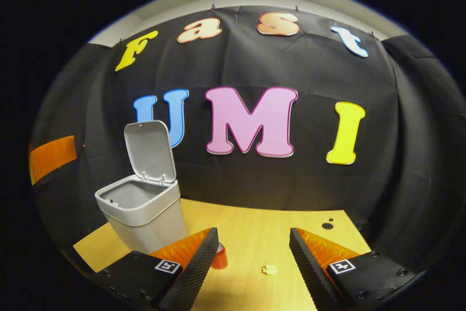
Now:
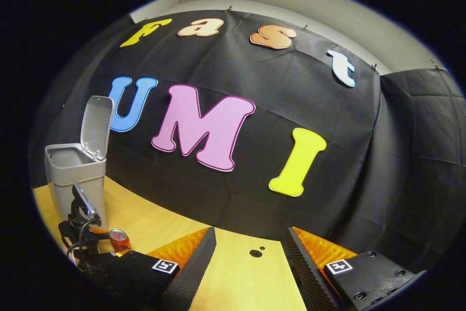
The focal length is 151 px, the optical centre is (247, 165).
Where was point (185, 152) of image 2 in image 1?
[244, 149]
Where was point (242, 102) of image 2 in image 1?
[284, 91]
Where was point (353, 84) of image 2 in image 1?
[366, 53]
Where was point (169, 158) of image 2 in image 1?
[230, 159]
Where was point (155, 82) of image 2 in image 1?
[185, 92]
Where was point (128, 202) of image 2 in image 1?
[199, 210]
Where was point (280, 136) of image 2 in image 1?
[325, 113]
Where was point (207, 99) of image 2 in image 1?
[249, 95]
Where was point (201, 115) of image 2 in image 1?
[249, 111]
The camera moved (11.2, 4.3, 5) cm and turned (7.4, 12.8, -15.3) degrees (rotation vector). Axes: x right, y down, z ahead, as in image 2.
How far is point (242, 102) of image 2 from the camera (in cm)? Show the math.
Match in image 1: (284, 91)
Lens distortion: too large to triangulate
Estimated depth: about 53.0 cm
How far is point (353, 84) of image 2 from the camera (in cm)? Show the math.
Match in image 1: (366, 53)
Lens distortion: too large to triangulate
Estimated depth: about 54.5 cm
